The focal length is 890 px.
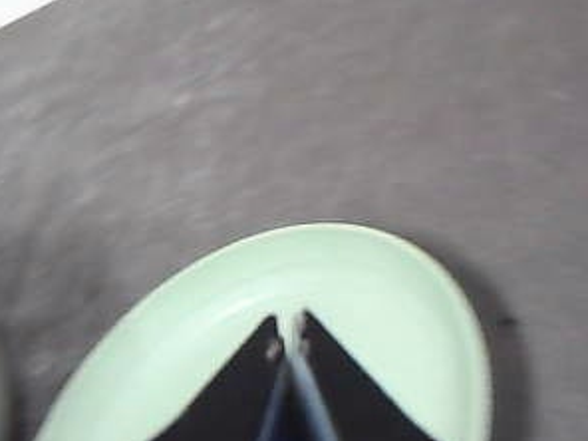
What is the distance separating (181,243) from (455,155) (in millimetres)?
156

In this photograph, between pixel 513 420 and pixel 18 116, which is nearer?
pixel 513 420

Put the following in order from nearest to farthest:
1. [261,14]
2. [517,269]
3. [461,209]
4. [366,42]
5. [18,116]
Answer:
[517,269], [461,209], [366,42], [261,14], [18,116]

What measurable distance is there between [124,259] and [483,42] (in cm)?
22.8

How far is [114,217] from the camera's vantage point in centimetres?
53.4

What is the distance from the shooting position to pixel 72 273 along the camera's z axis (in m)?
0.52

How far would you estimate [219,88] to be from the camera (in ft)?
1.89

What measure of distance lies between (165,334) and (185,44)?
29.5cm

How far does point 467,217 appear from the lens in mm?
387

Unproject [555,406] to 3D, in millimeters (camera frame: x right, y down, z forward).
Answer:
(88, 63, 309)

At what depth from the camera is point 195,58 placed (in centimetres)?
62.3

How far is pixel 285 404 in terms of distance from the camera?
110 mm

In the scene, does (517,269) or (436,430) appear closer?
(436,430)

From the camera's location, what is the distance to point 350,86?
1.644 feet

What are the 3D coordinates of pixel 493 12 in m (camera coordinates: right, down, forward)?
(0.108, -0.113, 0.480)

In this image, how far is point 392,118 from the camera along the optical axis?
46.1 centimetres

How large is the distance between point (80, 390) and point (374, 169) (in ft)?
0.56

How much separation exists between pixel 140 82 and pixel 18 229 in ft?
0.46

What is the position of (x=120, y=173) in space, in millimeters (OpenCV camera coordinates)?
(-110, -30, 567)

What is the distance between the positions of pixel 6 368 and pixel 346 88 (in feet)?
0.76

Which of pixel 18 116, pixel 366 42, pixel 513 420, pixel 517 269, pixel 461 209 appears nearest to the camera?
pixel 513 420

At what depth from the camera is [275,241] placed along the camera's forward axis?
404 mm

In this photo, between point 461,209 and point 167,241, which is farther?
point 167,241
